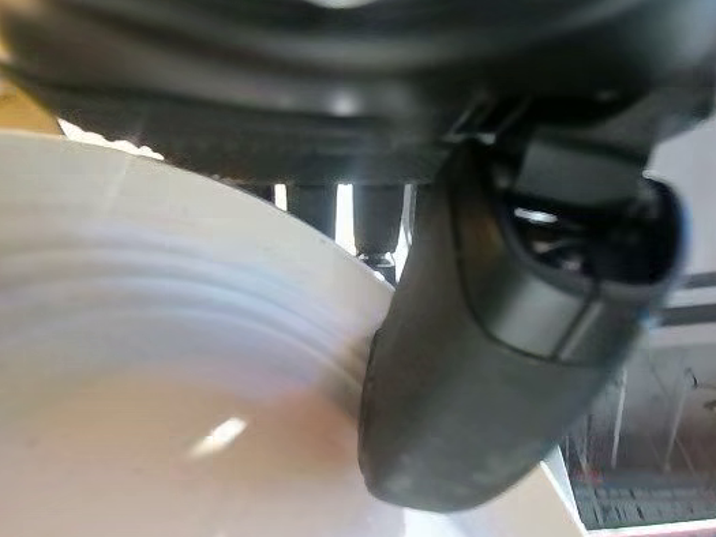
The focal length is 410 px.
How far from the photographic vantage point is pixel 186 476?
0.100 meters

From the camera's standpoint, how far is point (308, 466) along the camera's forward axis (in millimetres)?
103

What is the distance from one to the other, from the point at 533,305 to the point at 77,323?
9.4 centimetres

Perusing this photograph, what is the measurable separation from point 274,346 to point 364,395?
27mm

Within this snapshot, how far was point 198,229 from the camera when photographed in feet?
0.269

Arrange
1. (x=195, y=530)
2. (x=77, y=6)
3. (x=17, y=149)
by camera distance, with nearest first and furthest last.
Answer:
1. (x=77, y=6)
2. (x=17, y=149)
3. (x=195, y=530)

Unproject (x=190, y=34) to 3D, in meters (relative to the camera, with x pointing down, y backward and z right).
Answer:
(-0.026, -0.050, -0.019)

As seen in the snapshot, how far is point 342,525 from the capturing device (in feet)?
0.334

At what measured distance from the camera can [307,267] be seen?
0.272ft

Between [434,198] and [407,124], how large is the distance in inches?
0.41

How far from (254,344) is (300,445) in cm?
3.0

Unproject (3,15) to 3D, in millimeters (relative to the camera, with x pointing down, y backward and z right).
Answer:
(-29, -49, -40)

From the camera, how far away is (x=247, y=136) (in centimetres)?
6.4

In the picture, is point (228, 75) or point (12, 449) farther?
point (12, 449)

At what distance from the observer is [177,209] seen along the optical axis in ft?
0.261

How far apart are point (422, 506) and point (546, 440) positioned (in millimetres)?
30

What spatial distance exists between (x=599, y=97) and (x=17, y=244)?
9.8 cm

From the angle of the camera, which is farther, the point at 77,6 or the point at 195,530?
the point at 195,530

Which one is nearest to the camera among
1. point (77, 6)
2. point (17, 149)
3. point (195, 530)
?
point (77, 6)

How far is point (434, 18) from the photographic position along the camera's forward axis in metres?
0.046

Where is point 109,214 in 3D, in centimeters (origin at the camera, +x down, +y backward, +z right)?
(-1.0, -8.0, -4.7)

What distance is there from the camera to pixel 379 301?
8.3cm
